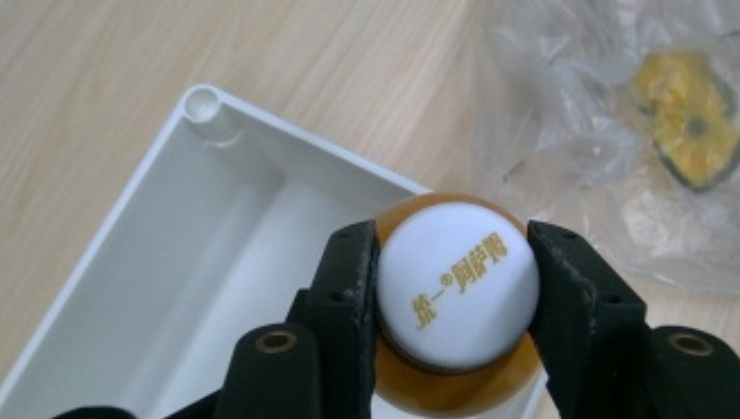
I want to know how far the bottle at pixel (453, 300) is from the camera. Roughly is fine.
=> 9 centimetres
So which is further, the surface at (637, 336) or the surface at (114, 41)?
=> the surface at (114, 41)
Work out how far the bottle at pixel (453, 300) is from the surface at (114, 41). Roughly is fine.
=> 34 centimetres
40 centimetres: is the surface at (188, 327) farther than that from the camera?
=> no
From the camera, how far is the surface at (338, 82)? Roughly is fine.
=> 32 centimetres
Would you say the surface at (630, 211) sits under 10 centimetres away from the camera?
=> no
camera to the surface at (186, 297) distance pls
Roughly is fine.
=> 29 centimetres
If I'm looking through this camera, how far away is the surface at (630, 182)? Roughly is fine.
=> 28 centimetres
